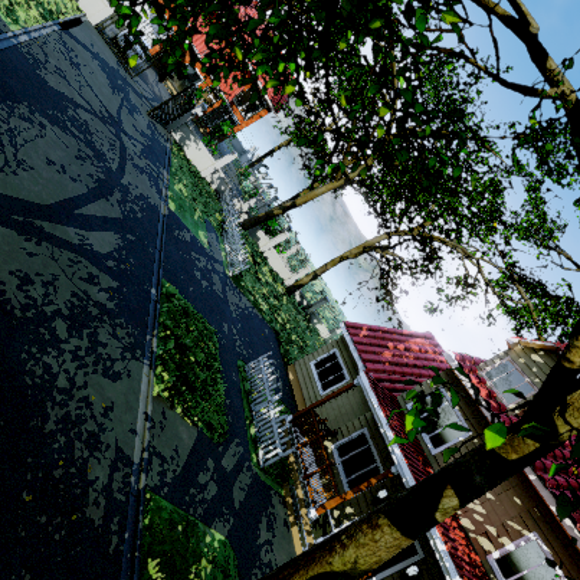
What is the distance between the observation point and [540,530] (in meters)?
12.0

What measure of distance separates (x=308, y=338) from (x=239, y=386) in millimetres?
15115

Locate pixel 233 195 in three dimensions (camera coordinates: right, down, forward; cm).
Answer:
(-337, -579, 2733)

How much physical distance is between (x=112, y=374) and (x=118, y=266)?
344 centimetres

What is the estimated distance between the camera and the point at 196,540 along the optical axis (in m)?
8.82

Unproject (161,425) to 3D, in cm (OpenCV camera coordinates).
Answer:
(-263, 273, 981)

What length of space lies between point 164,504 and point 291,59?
7.67 metres

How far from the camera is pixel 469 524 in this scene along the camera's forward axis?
1292cm

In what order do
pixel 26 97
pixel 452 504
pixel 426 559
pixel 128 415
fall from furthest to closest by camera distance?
pixel 426 559
pixel 26 97
pixel 128 415
pixel 452 504

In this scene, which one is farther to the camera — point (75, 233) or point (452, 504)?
point (75, 233)

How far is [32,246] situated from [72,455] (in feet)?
13.0

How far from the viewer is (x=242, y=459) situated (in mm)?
12318

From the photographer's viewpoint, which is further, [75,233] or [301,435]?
[301,435]

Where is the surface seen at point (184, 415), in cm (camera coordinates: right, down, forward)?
(-239, 279, 1082)

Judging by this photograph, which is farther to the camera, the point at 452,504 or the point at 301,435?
the point at 301,435

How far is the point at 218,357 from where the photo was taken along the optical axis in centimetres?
1409

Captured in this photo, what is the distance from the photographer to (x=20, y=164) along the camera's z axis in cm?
977

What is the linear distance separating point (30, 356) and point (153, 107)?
70.8 ft

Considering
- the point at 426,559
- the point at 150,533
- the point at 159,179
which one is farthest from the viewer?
the point at 159,179

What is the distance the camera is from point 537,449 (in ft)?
23.2

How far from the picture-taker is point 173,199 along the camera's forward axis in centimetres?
1937

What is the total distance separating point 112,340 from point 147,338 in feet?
4.89

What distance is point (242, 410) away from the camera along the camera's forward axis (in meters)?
14.0
